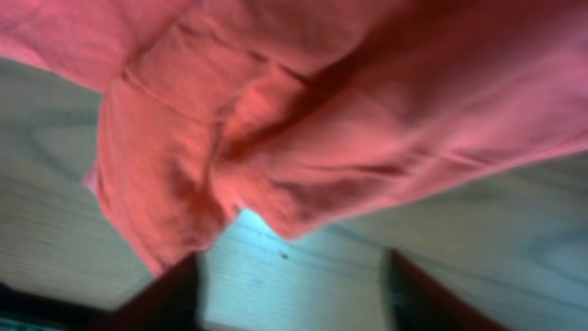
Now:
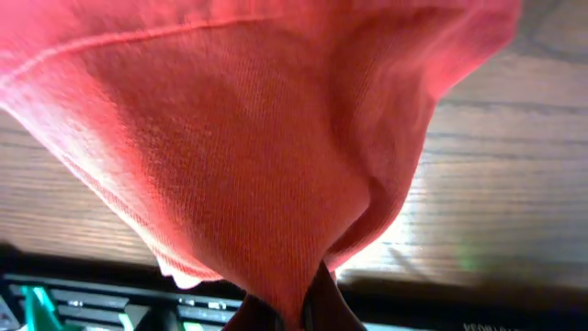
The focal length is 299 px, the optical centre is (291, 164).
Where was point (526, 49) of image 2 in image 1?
[525, 258]
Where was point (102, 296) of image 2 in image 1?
out of view
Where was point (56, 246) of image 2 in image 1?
[61, 290]
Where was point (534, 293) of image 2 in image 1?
out of view
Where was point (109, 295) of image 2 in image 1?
out of view
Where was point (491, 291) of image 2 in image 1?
out of view
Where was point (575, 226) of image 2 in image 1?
out of view
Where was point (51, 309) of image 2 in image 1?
out of view
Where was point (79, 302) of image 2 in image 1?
out of view
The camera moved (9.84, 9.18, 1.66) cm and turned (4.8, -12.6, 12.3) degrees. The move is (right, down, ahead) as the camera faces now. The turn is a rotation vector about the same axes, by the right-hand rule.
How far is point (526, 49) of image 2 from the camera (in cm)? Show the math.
Match in image 1: (525, 258)
Lens distortion: small
With the camera's turn undone = (525, 258) rotated by (-4.8, 12.6, -12.3) degrees = (689, 238)
Shift in y = 238 - 49 = 189 px
Pixels from centre = 238 - 164 = 74 px
Depth = (focal length * move down - pixels from centre * move ahead) / shift = (299 * 9.18 - 74 * 1.66) / 189 = (2744.82 - 122.84) / 189 = 2621.98 / 189 = 13.9 cm
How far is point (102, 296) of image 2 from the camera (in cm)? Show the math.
Match in image 1: out of view, so can't triangulate
Depth by eye ≈ 24.5 cm
